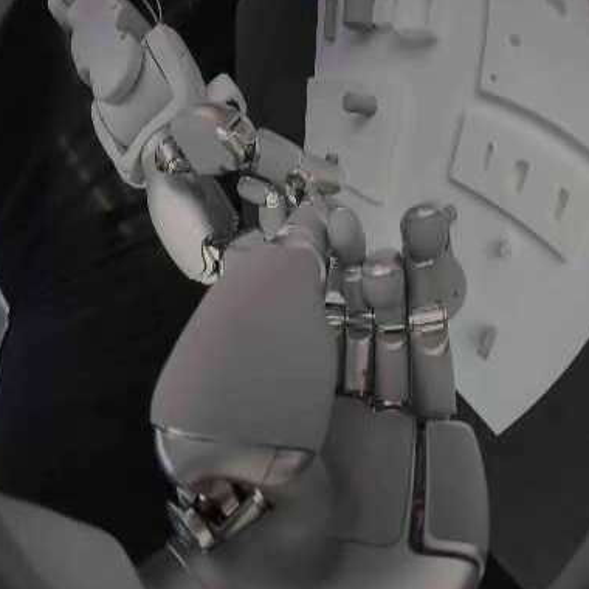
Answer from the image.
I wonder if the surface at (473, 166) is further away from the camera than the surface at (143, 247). no
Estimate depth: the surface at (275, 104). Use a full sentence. From the look of it, the surface at (275, 104) is 13.5 in from the camera.
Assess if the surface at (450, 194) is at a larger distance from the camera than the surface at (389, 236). no
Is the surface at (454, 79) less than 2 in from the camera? no
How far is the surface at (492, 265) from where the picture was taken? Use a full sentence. The photo places the surface at (492, 265) at a depth of 5.3 in.
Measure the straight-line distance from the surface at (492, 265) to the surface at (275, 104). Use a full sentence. Between the surface at (492, 265) and the surface at (275, 104), the distance is 16.2 in.
